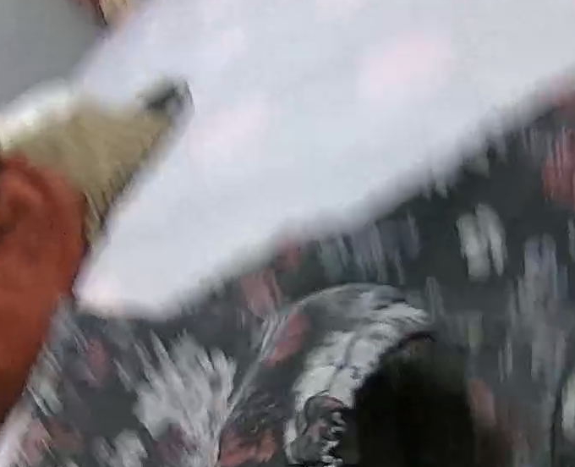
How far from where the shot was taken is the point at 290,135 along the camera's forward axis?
1.352 ft

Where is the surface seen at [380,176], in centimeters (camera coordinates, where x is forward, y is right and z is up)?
(32.4, 4.7, 3.0)

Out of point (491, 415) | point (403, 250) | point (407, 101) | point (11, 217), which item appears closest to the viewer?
point (491, 415)

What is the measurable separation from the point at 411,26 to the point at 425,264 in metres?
0.25

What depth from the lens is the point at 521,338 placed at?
0.19 metres

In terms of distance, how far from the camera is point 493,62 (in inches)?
13.10

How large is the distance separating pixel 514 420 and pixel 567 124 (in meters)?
0.11

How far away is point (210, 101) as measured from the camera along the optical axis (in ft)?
1.78

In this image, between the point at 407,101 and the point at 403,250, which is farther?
the point at 407,101

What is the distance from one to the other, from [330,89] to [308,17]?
0.16 m

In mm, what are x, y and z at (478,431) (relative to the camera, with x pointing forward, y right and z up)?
(179, 58, -59)

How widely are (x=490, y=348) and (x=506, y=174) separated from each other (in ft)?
0.22

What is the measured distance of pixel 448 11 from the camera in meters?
0.40

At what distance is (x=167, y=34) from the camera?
859 millimetres

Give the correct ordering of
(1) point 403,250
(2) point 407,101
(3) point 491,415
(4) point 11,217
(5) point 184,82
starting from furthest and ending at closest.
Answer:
(5) point 184,82 → (4) point 11,217 → (2) point 407,101 → (1) point 403,250 → (3) point 491,415

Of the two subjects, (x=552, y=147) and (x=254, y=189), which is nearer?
(x=552, y=147)

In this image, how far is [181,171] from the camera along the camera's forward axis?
483 mm

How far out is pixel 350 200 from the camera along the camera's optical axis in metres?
0.33

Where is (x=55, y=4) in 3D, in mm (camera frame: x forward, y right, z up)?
(1696, -680, 687)

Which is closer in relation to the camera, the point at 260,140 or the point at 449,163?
the point at 449,163

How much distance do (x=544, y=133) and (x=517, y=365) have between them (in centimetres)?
8.8

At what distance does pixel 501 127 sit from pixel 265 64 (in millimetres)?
327

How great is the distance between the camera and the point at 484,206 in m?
0.22
